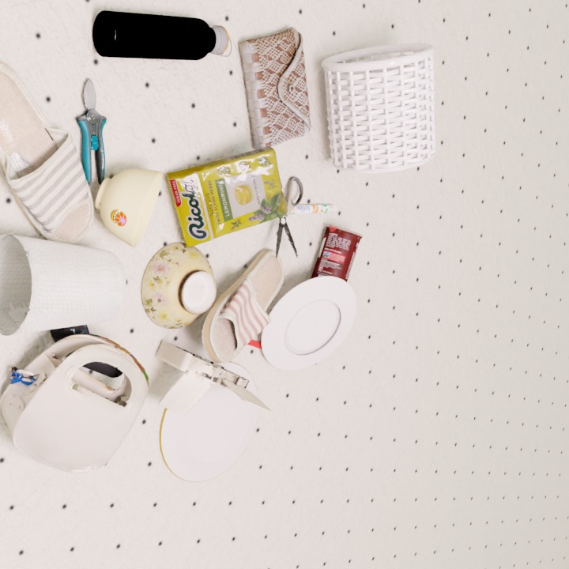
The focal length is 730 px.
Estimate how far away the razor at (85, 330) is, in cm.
110.1
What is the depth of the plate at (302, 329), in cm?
135.7
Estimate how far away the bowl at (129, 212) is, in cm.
106.0
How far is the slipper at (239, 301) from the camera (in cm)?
123.6
